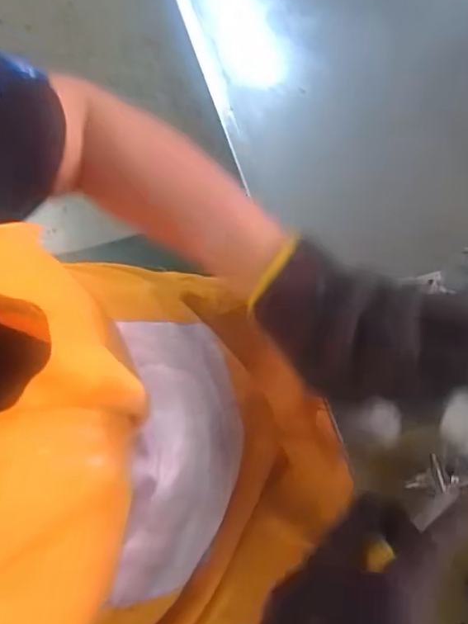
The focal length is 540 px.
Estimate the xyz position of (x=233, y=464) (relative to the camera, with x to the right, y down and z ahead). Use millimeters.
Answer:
(2, 139, 487)

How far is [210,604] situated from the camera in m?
0.451

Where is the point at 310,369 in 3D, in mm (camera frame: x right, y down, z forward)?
(48, 35, 321)

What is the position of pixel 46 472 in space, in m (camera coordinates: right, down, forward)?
(-0.080, 0.072, 0.249)

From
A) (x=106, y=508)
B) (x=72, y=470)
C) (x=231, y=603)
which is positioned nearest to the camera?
(x=72, y=470)

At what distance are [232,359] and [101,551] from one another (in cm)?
27.6

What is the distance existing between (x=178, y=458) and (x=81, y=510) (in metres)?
0.134

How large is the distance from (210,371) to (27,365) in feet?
0.947

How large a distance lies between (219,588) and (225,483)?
0.289 feet

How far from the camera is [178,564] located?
420 mm

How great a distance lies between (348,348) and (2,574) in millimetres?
203

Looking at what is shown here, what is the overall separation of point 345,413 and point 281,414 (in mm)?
304

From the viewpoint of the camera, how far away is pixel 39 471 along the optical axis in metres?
0.244

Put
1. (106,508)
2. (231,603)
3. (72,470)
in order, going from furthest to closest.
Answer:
(231,603) > (106,508) > (72,470)

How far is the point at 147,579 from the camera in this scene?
0.401 meters

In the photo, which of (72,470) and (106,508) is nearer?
(72,470)

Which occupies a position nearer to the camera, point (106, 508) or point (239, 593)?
point (106, 508)

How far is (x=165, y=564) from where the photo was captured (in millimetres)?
409

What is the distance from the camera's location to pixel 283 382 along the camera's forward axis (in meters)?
0.621

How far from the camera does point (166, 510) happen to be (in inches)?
15.24

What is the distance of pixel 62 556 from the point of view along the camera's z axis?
0.870 feet

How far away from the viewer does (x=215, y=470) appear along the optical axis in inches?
17.88
